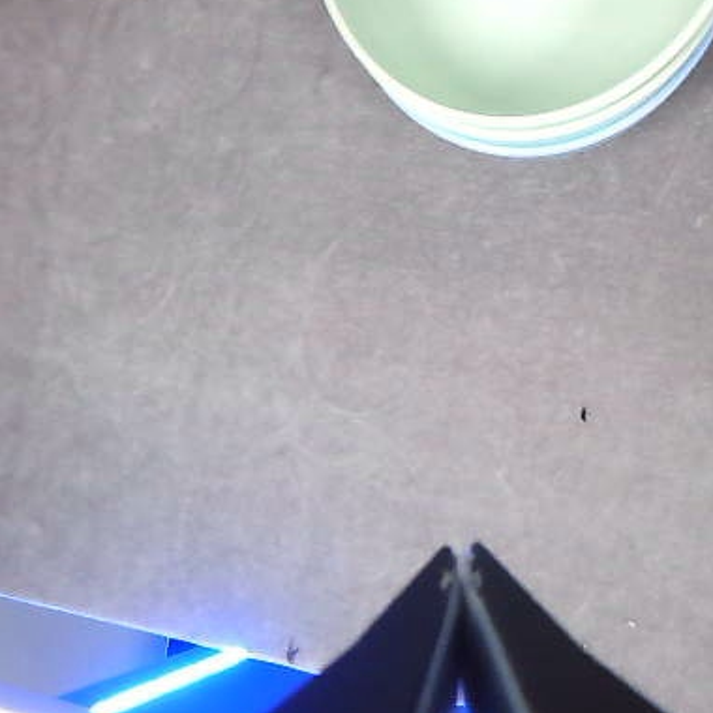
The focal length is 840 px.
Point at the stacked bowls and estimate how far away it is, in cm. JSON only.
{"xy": [528, 42], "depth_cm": 33.7}
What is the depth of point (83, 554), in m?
0.389
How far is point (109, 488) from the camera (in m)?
0.386
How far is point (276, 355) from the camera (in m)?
0.370
